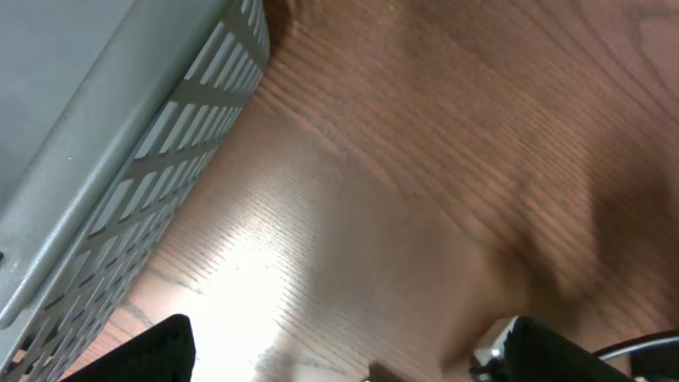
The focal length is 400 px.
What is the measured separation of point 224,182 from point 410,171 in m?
0.176

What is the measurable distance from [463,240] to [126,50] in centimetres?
33.8

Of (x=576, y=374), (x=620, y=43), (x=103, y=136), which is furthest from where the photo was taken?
(x=620, y=43)

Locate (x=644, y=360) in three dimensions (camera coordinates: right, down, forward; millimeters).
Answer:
(179, 100, 223)

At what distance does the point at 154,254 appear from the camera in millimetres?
383

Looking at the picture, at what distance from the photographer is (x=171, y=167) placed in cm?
21.9

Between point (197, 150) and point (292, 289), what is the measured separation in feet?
0.607

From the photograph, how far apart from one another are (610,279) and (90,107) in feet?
1.493

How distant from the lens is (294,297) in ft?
1.279

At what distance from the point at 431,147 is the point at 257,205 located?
0.568 feet

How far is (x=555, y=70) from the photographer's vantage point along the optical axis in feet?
1.184

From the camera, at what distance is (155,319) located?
0.394 metres

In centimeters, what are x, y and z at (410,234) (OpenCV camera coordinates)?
(6.9, 4.2, 38.1)

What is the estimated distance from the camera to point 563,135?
36.8 centimetres

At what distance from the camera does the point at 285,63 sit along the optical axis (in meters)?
0.361

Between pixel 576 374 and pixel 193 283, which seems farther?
pixel 193 283

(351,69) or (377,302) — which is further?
(377,302)

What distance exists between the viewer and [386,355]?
0.398 meters

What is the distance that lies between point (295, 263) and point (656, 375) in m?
0.282

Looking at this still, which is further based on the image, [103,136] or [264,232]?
[264,232]

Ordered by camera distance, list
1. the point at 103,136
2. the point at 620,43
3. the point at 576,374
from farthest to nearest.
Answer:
the point at 620,43
the point at 103,136
the point at 576,374

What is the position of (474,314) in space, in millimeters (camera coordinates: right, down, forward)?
(137, 125, 392)

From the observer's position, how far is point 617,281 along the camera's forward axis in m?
0.388
